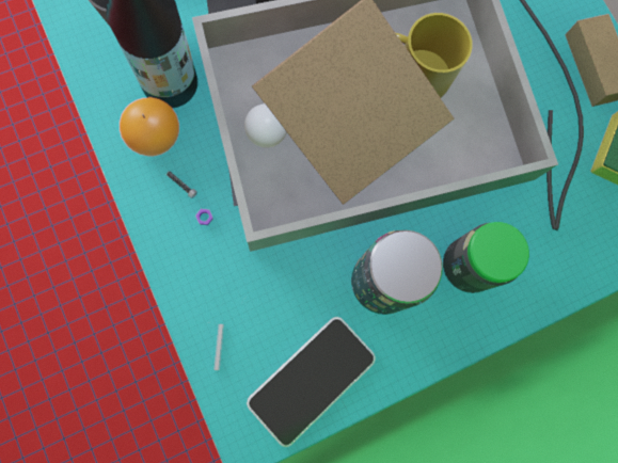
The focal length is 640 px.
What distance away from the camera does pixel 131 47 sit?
2.253 ft

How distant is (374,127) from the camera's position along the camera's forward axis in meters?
0.757

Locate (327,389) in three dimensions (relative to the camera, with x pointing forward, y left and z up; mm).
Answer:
(791, -23, -195)

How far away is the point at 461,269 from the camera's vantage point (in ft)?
2.483

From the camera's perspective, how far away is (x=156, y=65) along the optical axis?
2.390 feet

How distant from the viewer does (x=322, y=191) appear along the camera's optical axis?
0.843 meters

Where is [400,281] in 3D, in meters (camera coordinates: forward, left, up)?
(0.674, -0.097, -0.052)

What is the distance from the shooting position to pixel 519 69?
2.664ft

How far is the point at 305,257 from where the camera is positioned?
829 mm

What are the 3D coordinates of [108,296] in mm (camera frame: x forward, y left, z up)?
(1529, 477, -153)

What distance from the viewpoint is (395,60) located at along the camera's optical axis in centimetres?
74.1

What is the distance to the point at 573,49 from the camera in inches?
35.22

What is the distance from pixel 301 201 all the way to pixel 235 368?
0.752 feet

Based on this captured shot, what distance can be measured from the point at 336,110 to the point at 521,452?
1.384ft

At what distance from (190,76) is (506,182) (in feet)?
1.419
